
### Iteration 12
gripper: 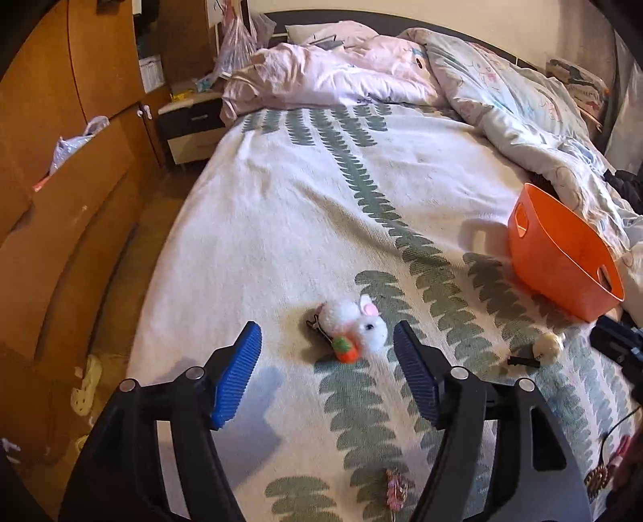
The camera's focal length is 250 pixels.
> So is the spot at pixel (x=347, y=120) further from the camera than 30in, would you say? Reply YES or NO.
NO
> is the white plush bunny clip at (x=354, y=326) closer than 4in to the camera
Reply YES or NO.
NO
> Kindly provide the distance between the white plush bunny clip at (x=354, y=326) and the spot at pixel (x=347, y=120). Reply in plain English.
Approximately 20.5in.

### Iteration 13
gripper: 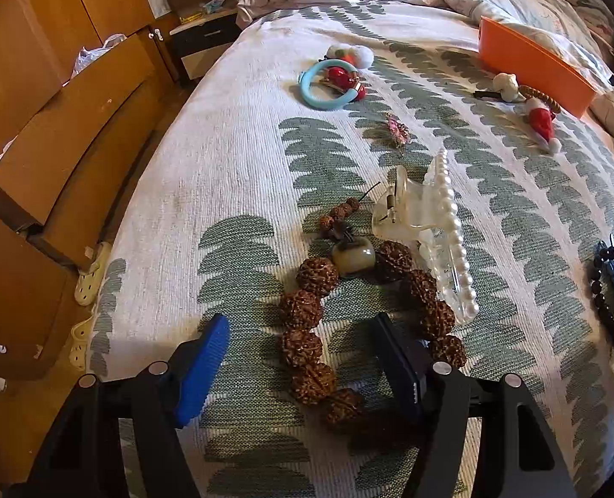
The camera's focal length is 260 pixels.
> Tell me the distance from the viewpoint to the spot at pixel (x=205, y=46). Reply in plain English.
About 41.1in.
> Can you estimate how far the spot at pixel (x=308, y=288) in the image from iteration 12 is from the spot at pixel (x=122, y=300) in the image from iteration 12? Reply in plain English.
Roughly 34.5in.
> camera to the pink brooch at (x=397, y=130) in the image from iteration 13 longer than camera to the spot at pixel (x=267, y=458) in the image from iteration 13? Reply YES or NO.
YES
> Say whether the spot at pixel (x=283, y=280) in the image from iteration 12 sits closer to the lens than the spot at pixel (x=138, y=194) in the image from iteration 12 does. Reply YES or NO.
YES
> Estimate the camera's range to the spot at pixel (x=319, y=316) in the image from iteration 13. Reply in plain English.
4.4in or so.
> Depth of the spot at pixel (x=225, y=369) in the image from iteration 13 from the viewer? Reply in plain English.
4.3in.
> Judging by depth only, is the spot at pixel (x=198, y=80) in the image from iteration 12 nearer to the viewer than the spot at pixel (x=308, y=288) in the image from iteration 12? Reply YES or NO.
NO
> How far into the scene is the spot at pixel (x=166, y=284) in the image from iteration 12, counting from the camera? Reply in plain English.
9.8in or so.
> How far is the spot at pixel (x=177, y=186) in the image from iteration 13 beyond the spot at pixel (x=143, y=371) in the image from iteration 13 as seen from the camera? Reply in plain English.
4.7in farther.
